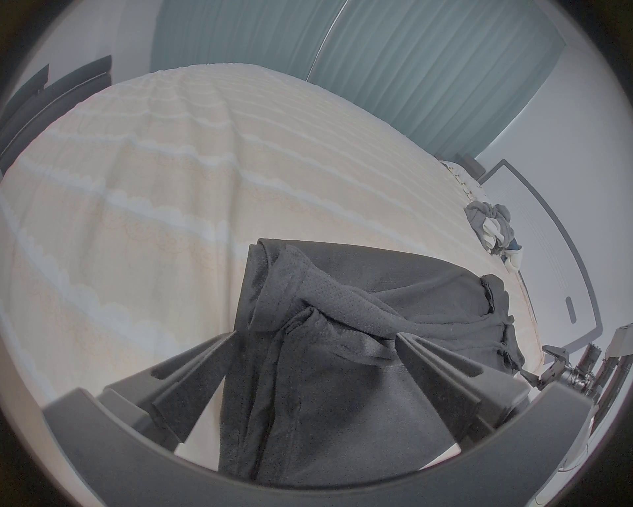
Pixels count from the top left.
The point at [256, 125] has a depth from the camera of 20 centimeters.
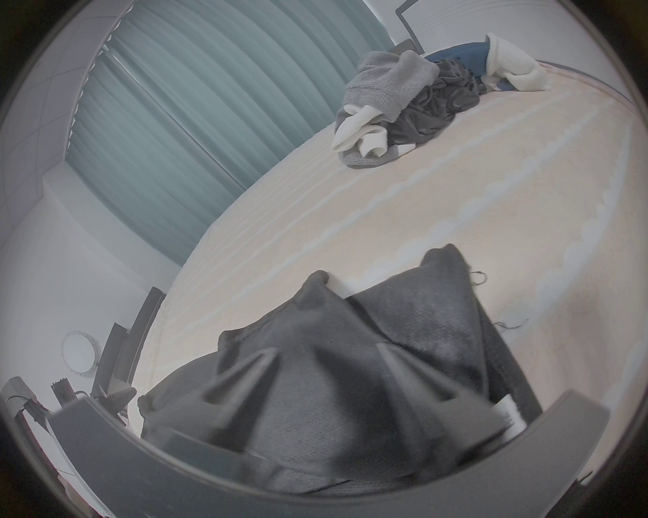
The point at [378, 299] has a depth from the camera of 10 centimeters.
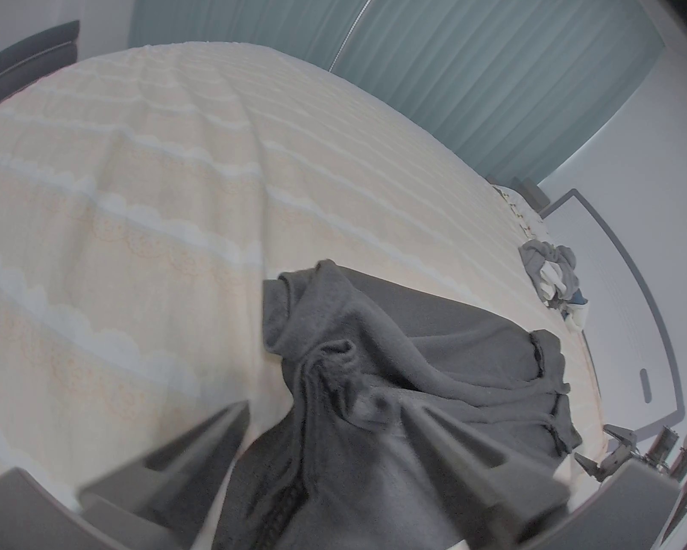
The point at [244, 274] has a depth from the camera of 12 centimeters.
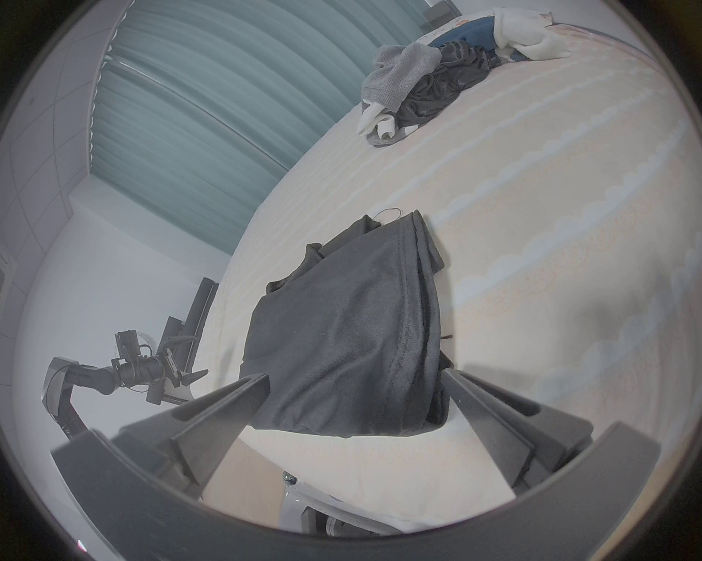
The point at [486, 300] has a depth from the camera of 11 centimeters.
